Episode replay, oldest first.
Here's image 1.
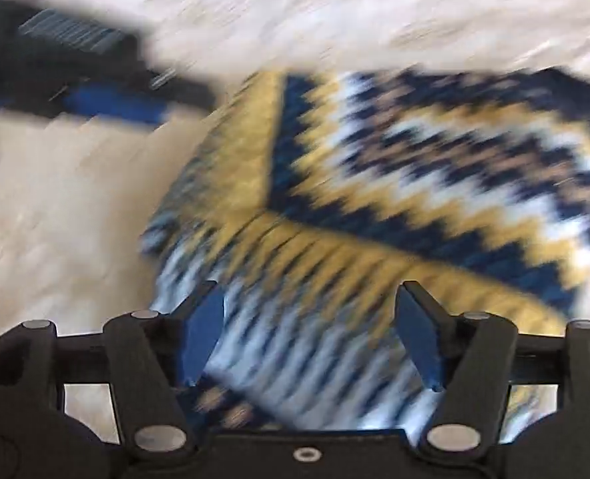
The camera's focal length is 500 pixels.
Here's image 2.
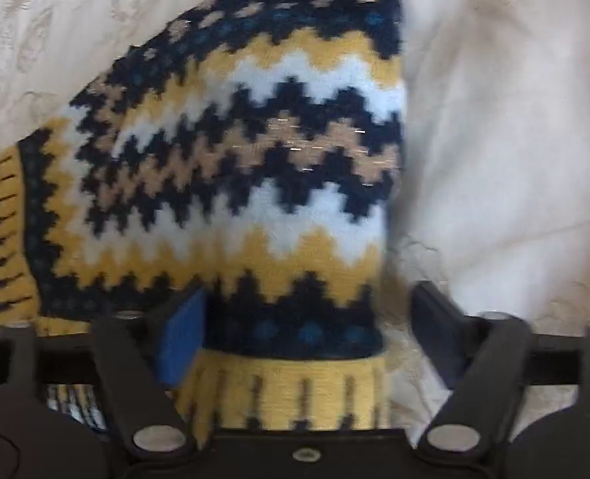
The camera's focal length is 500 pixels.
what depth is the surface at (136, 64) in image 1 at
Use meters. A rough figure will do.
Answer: 0.17 m
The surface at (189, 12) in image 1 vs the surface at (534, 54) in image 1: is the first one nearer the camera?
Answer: No
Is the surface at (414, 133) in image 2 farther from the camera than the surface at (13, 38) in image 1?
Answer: Yes
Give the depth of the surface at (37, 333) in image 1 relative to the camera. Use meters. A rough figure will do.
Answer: 0.09 m
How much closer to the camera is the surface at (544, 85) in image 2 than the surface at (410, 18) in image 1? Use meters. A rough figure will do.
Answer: 0.21 m
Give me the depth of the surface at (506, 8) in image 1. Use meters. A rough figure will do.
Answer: 0.35 m
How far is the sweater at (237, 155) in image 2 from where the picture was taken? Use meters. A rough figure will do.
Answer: 0.16 m
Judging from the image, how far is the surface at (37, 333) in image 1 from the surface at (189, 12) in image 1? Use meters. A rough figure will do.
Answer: 0.47 m
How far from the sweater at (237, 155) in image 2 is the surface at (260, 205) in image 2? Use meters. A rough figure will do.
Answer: 0.02 m
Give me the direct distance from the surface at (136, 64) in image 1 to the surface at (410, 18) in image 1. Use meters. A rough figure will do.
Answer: 0.27 m
